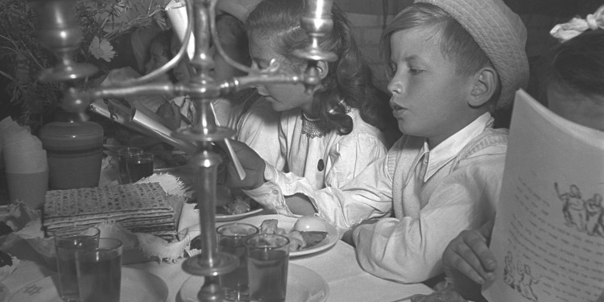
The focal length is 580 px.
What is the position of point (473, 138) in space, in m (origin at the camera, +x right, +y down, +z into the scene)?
(0.42, -0.03, 1.42)

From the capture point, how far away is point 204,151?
604 millimetres

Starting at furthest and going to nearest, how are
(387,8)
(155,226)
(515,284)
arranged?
(387,8)
(155,226)
(515,284)

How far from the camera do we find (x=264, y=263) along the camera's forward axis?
2.96ft

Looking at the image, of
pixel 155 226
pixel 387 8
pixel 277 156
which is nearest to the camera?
pixel 155 226

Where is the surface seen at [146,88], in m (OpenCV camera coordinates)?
(-0.15, -0.06, 0.57)

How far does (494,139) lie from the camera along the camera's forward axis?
1.37 m

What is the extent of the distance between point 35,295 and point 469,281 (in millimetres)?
782

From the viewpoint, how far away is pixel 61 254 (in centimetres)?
95

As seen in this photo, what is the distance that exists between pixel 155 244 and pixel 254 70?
58cm

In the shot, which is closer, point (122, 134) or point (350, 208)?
point (350, 208)

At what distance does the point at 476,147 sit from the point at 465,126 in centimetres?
10

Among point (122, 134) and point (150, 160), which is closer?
point (150, 160)

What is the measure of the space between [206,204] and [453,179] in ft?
2.63

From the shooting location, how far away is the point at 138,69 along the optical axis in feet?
10.4

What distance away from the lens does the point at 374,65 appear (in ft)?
10.2

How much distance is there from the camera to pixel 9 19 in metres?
1.55

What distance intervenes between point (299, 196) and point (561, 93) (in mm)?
743

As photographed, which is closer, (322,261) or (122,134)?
(322,261)

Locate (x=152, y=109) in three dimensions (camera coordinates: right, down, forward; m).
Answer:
(-0.54, -0.15, 2.12)

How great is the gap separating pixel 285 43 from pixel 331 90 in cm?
21

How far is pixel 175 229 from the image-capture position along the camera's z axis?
47.5 inches

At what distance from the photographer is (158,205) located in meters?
1.16
